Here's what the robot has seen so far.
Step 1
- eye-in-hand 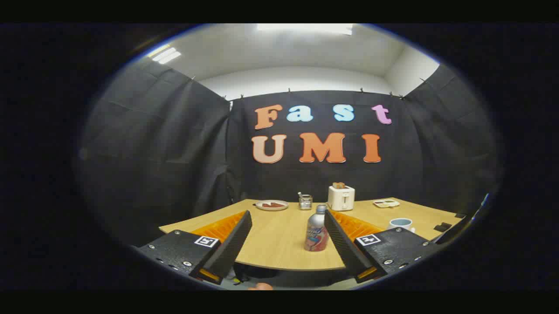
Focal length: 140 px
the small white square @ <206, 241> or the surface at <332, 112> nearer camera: The small white square @ <206, 241>.
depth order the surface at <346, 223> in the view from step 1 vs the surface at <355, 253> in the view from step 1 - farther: The surface at <346, 223> in the view from step 1.
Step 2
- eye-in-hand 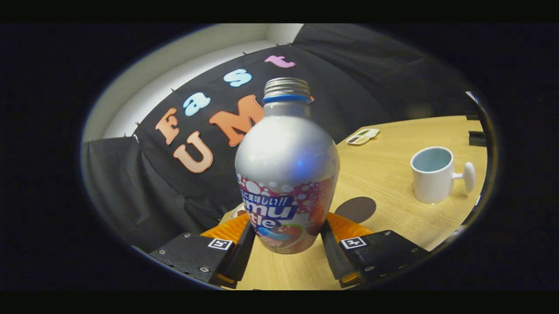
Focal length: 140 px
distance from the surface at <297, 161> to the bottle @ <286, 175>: 0.9 centimeters.
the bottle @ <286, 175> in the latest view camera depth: 6.9 centimeters.
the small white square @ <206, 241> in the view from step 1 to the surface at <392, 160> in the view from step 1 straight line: 121.7 centimeters.
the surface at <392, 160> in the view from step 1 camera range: 87.6 centimeters.
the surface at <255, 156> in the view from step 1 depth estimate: 113.5 centimeters.
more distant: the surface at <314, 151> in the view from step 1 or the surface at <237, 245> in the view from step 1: The surface at <314, 151> in the view from step 1.
